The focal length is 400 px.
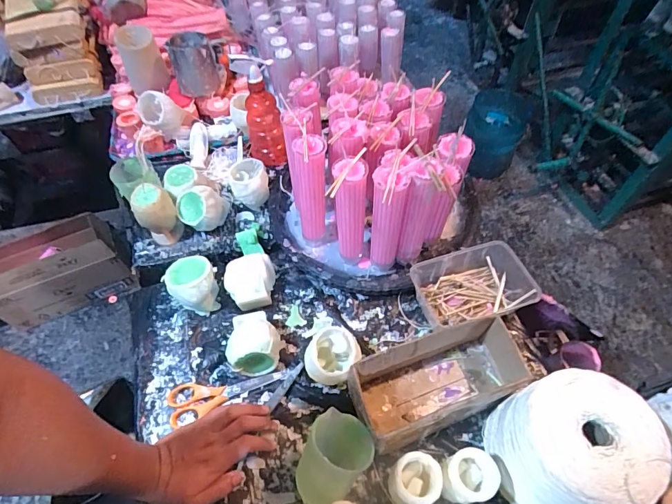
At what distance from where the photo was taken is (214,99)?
873 millimetres

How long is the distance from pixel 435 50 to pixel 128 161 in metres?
2.168

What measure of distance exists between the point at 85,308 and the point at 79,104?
2.510 feet

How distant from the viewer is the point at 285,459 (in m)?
0.536

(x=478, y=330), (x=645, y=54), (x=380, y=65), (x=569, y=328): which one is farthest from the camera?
(x=645, y=54)

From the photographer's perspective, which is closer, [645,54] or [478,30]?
[645,54]

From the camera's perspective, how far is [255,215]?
77.0 cm

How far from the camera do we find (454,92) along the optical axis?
2.186 metres

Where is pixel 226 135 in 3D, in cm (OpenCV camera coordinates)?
(-23.9, -25.3, 87.4)

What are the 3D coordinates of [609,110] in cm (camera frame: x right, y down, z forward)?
(91.0, -47.3, 133.7)

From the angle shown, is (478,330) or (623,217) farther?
(623,217)

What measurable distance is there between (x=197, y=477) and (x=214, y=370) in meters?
0.150

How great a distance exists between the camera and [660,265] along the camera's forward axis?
5.005 ft

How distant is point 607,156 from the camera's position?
61.03 inches

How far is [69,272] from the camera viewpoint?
1.332 m

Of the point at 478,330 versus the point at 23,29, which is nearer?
the point at 478,330

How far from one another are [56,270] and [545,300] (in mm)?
1488

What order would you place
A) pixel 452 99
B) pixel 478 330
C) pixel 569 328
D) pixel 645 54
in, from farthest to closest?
pixel 452 99
pixel 645 54
pixel 569 328
pixel 478 330

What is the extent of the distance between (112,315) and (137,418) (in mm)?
1030

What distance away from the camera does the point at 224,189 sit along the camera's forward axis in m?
0.801

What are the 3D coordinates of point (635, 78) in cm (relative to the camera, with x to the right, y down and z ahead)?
(98.9, -57.5, 132.8)

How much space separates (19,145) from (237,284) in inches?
66.76

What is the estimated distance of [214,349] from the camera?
62.1 centimetres
